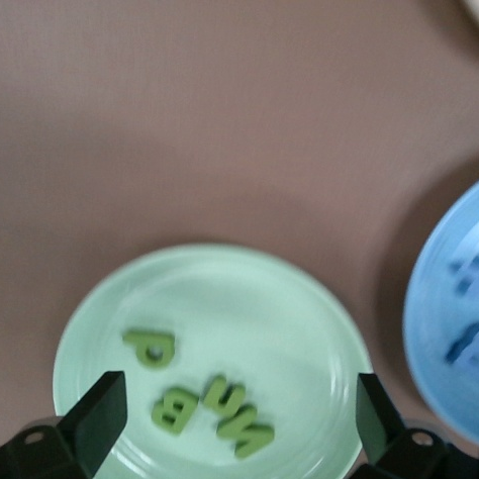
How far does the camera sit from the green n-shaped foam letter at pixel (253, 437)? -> 10.4 in
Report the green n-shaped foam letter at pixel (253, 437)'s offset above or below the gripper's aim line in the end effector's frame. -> down 3.0 in
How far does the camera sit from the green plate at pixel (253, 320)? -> 10.0 in
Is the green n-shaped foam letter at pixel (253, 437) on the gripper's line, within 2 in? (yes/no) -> no
